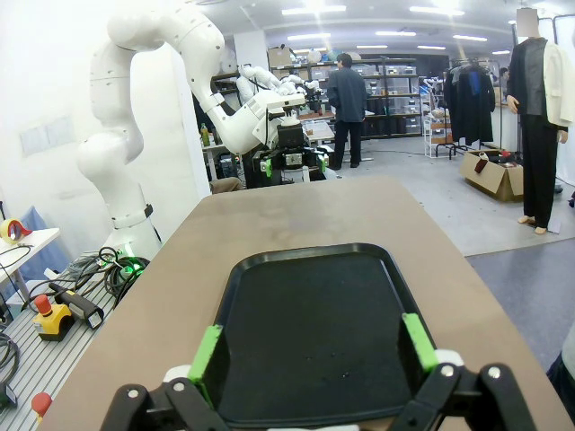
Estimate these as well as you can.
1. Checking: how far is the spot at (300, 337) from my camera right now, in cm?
The depth is 37.1 cm.
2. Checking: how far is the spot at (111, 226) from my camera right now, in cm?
The depth is 213.5 cm.
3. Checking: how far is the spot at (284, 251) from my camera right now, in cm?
The depth is 55.5 cm.
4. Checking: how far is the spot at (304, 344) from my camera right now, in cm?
The depth is 36.0 cm.
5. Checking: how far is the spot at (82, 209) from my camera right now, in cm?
The depth is 207.2 cm.
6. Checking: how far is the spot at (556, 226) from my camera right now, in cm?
The depth is 204.5 cm.
